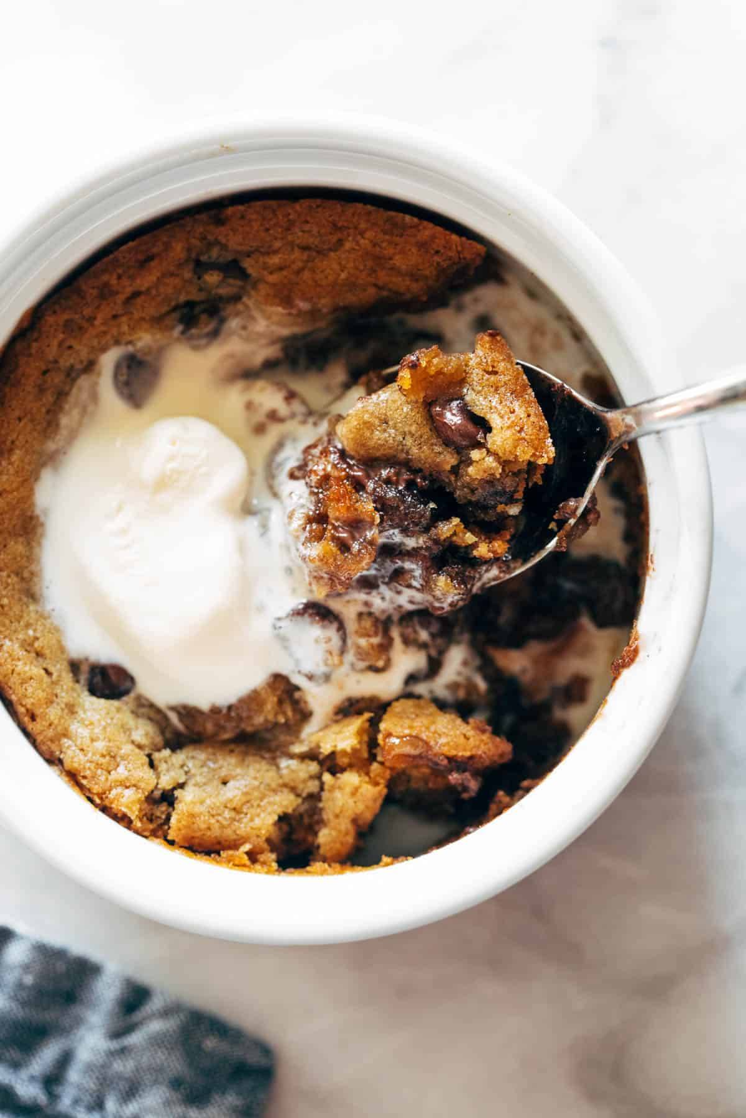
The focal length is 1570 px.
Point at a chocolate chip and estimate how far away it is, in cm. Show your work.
Pixel: (312, 640)
Opposite edges: (298, 605), (329, 676)
Apparent span = √((329 − 298)² + (676 − 605)²) = 77 px
True span ≈ 1.1 cm
Depth = focal length × true span ÷ apparent span = 1570 × 1.1 ÷ 77 = 22.4 cm
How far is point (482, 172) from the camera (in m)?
0.20
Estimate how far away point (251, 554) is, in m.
0.22
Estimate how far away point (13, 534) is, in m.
0.21
